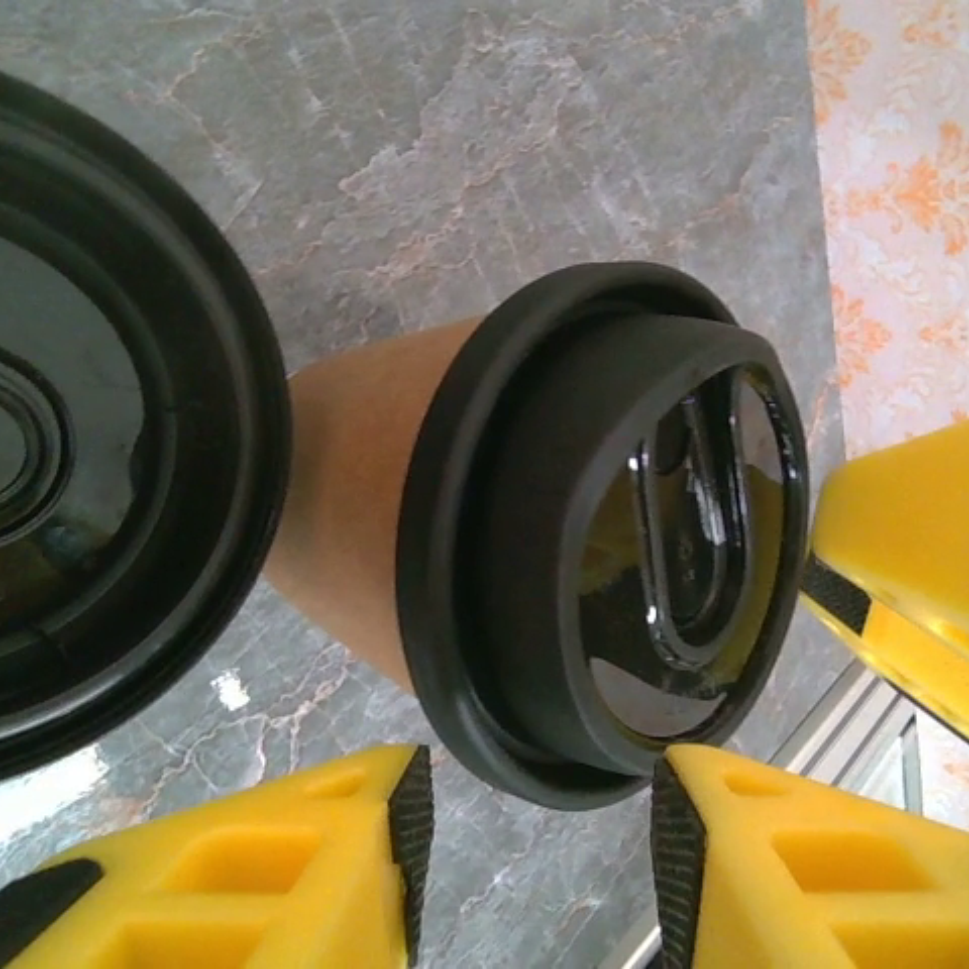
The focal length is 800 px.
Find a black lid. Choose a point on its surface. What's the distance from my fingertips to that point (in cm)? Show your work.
Where the fingertips would meet: pixel (541, 780), depth ≈ 9.4 cm
Black lid: pixel (93, 408), depth ≈ 12.3 cm
Ahead = object depth - fingertip depth = 12.3 - 9.4 = 2.9 cm
Right of the fingertips ≈ -6.9 cm
Down from the fingertips ≈ -4.7 cm
Distance = √(ahead² + right² + down²) = √(2.9² + (-6.9)² + (-4.7)²) = 8.8 cm
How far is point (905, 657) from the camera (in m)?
0.161
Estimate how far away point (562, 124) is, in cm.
24.0
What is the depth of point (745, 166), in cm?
31.1
